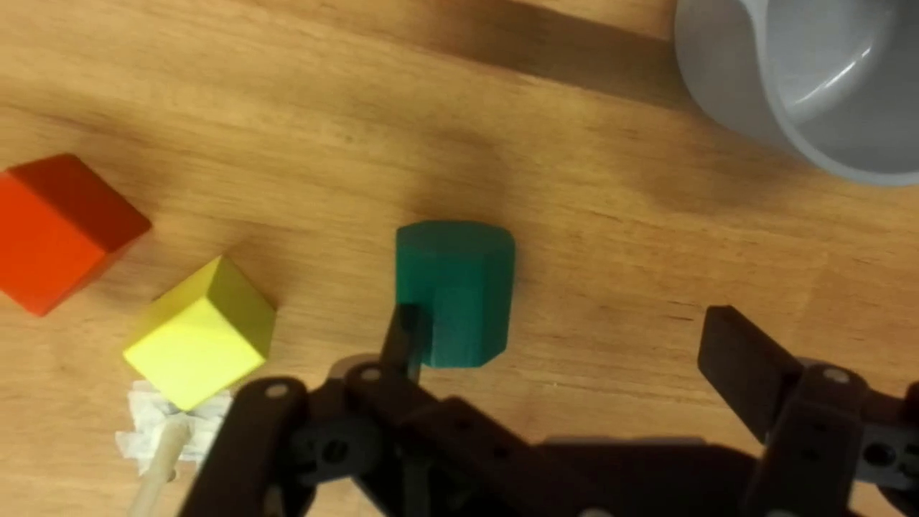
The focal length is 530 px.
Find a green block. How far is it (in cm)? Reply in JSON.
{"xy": [463, 280], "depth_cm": 15.5}
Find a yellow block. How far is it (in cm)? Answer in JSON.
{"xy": [198, 333], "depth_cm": 16.2}
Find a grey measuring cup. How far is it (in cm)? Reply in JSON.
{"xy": [724, 80], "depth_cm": 13.9}
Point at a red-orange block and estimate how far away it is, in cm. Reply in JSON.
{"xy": [64, 230], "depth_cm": 14.7}
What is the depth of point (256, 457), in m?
0.089
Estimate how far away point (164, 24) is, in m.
0.157
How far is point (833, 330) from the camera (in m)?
0.216
